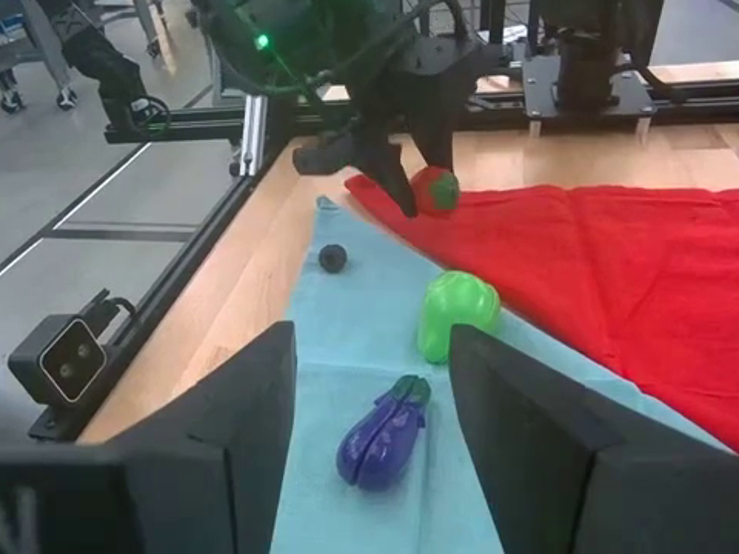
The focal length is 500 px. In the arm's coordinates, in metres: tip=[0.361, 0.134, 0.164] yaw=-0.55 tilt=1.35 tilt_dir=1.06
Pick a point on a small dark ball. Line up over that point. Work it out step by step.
Small dark ball: at (333, 257)
Where the gripper would land: below the image
Gap right in the image ≈ -0.028 m
Gap up in the image ≈ 0.271 m
Image right, in the arm's axes = (cos(yaw), sin(yaw)) = (cos(-0.55), sin(-0.55)) = (0.853, -0.523)
Image up, in the arm's axes = (-sin(yaw), cos(yaw)) = (0.523, 0.853)
Move = gap right · image right + gap up · image up = -0.028 · (0.853, -0.523) + 0.271 · (0.523, 0.853) = (0.118, 0.246) m
Target = tip + move = (0.361, 0.134) + (0.118, 0.246) = (0.479, 0.380) m
Distance to move = √(0.118² + 0.246²) = 0.273 m
Lined up already (within 0.02 m)? 0.273 ≥ 0.02, so no
